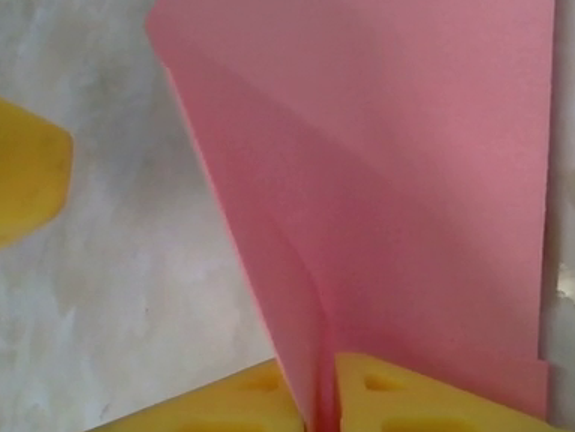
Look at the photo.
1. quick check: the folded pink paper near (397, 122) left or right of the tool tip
Right
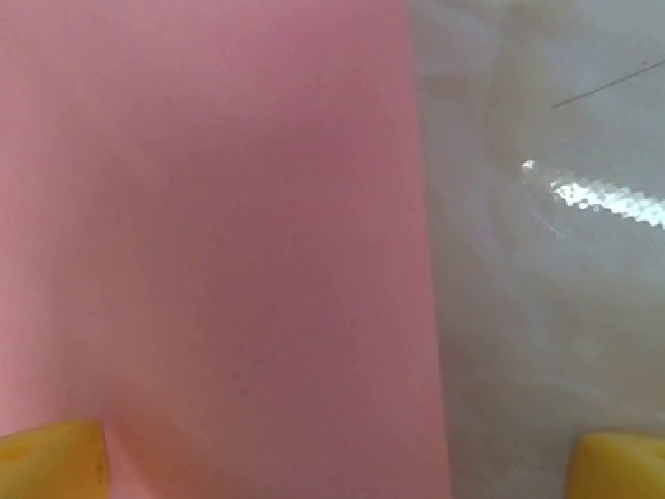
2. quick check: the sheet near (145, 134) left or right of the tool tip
Left
